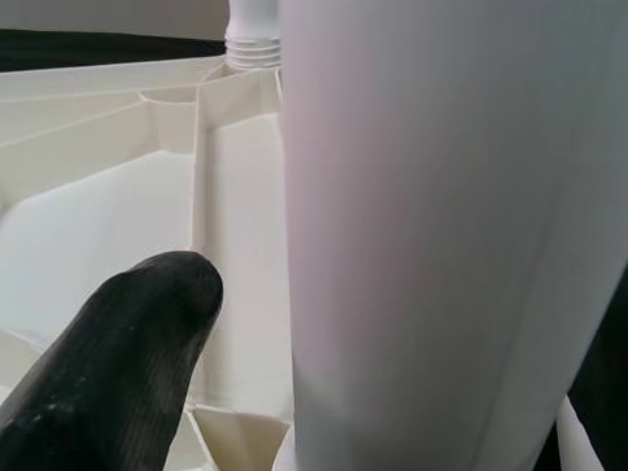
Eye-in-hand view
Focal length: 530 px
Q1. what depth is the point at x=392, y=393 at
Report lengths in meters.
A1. 0.066 meters

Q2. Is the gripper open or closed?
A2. Only one gripper finger can be seen, so it isn't clear whether it is open or closed.

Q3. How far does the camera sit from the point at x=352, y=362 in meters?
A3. 0.066 meters

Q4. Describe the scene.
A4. A large, smooth white column fills much of the view, in front of a white plastic piece divided by raised ridges. A ribbed white post stands at the back, and a black gripper finger reaches in from the lower left. Dark areas show in the background.

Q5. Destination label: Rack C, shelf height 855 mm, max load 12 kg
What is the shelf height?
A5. 855 mm

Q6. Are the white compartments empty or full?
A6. The visible white compartments look empty.

